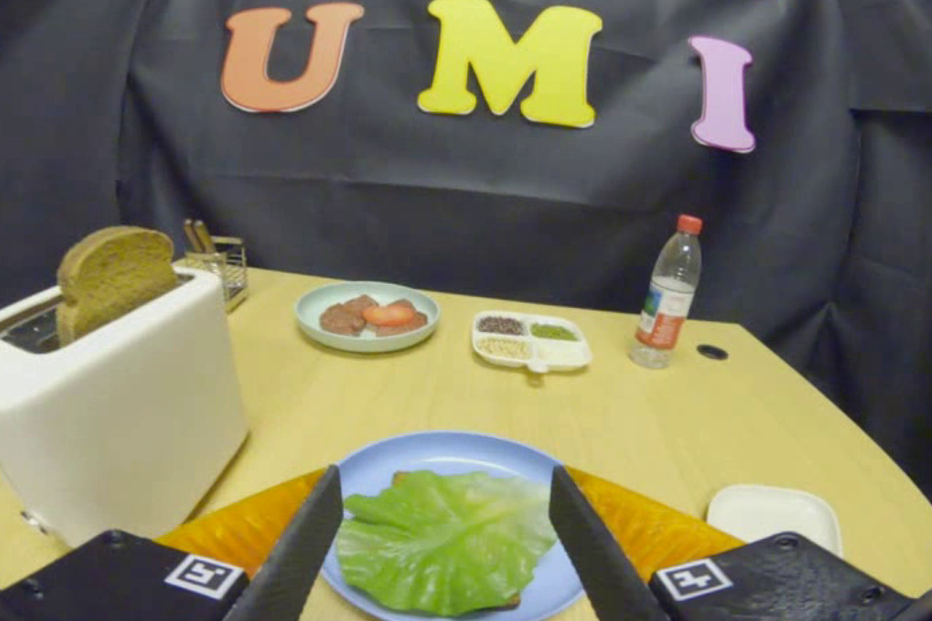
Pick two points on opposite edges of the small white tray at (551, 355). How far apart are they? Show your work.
Physical size ≈ 16.0 cm
Edges: (471, 336), (589, 349)
Size in the image = sqrt((589 - 471)^2 + (349 - 336)^2) = 119 px
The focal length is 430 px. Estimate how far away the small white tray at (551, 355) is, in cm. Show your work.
Depth = focal length * physical size / size in the image = 430 * 16.0 / 119 = 57.8 cm
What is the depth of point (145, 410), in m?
0.185
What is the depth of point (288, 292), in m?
0.695
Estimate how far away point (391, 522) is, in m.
0.226
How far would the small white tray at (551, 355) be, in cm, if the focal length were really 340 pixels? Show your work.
Depth = focal length * physical size / size in the image = 340 * 16.0 / 119 = 45.7 cm
